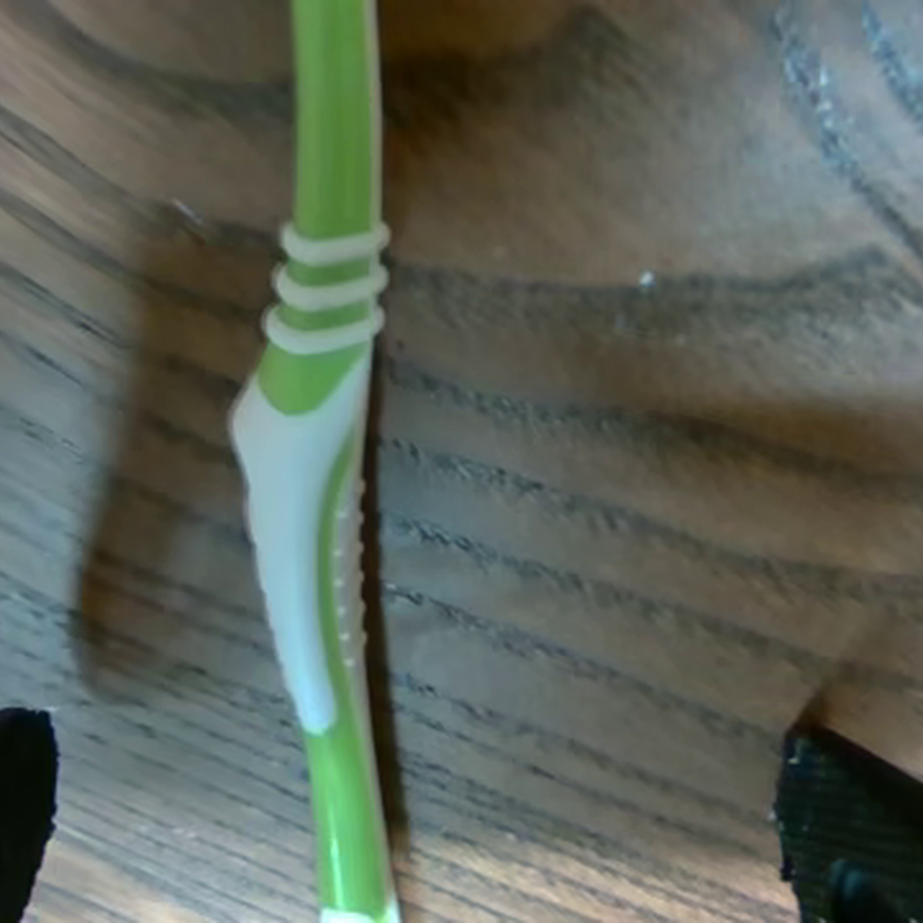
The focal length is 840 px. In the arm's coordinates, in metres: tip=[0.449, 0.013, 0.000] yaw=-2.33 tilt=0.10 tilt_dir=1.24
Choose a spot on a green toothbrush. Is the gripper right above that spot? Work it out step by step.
Green toothbrush: at (298, 411)
Going straight down, the gripper lands at: (413, 693)
Error right in the image: about -0.012 m
Error up in the image: about 0.041 m
Image right, in the arm's axes = (cos(yaw), sin(yaw)) = (cos(-2.33), sin(-2.33)) = (-0.688, -0.725)
Image up, in the arm's axes = (-sin(yaw), cos(yaw)) = (0.725, -0.688)
Move = error right * image right + error up * image up = -0.012 * (-0.688, -0.725) + 0.041 * (0.725, -0.688) = (0.038, -0.020) m
New position = tip + move = (0.449, 0.013) + (0.038, -0.020) = (0.487, -0.007) m
Length of the move = sqrt(0.038^2 + (-0.020)^2) = 0.043 m
Lined up (within 0.02 m)? 0.043 >= 0.02, so no
